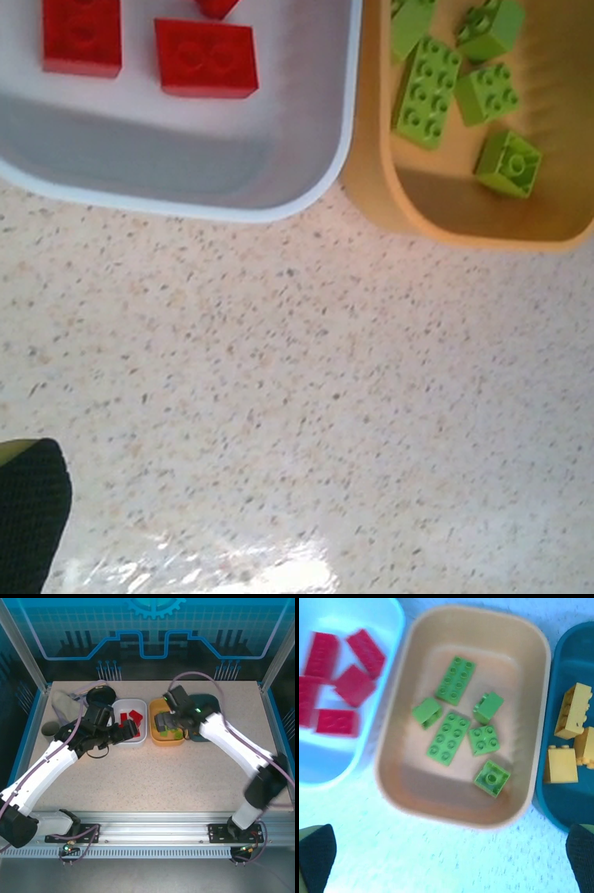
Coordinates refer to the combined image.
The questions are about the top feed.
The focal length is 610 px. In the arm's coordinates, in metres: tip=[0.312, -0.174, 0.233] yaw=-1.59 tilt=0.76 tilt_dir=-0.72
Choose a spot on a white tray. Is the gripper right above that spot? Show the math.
White tray: at (147, 196)
Where the gripper would land: (111, 356)
Offset right in the picture ≈ 0.001 m
Offset up in the picture ≈ 0.067 m
Picture right, in the arm's axes = (cos(yaw), sin(yaw)) = (cos(-1.59), sin(-1.59)) = (-0.019, -1.000)
Picture up, in the arm's axes = (-sin(yaw), cos(yaw)) = (1.000, -0.019)
Move = offset right × picture right + offset up × picture up = 0.001 × (-0.019, -1.000) + 0.067 × (1.000, -0.019) = (0.067, -0.002) m
Target = tip + move = (0.312, -0.174) + (0.067, -0.002) = (0.379, -0.176) m
Distance to move = √(0.067² + (-0.002)²) = 0.067 m
Lined up (within 0.02 m)? 0.067 ≥ 0.02, so no
